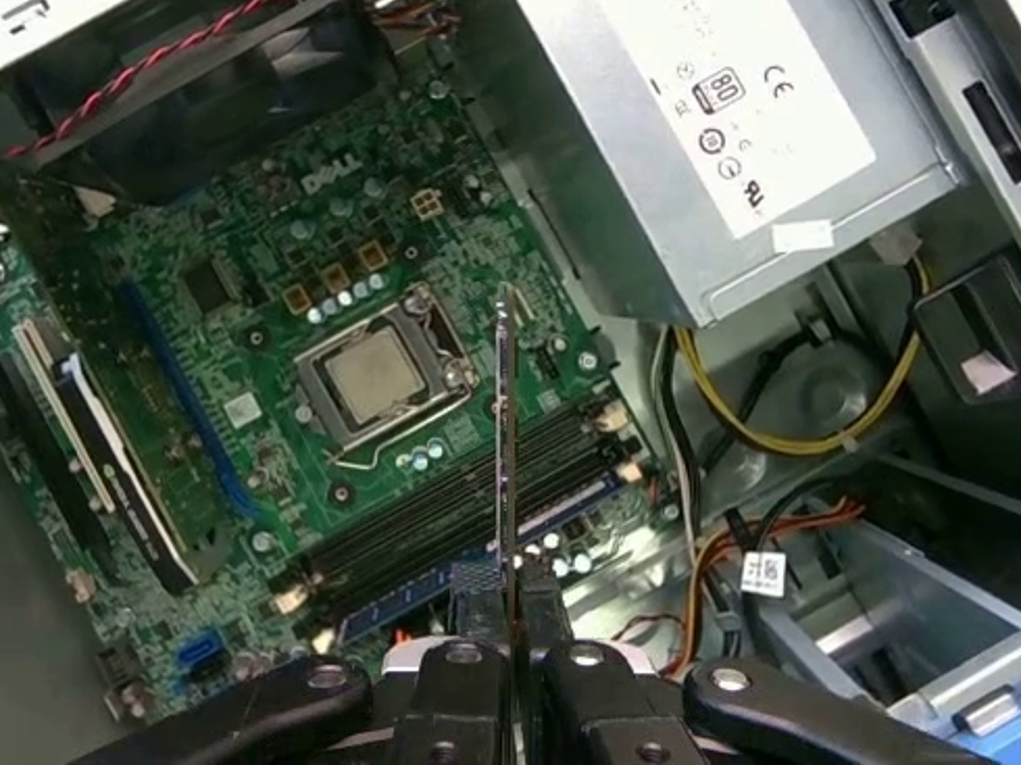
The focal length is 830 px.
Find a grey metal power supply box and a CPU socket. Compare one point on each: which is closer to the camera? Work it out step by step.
Grey metal power supply box: pixel (707, 103), depth: about 21.1 cm
CPU socket: pixel (388, 374), depth: about 34.4 cm
Comparison: 21.1 < 34.4
Closer to the camera: grey metal power supply box
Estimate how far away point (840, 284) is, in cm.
35.8
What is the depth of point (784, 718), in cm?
9.1
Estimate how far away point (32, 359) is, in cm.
33.5
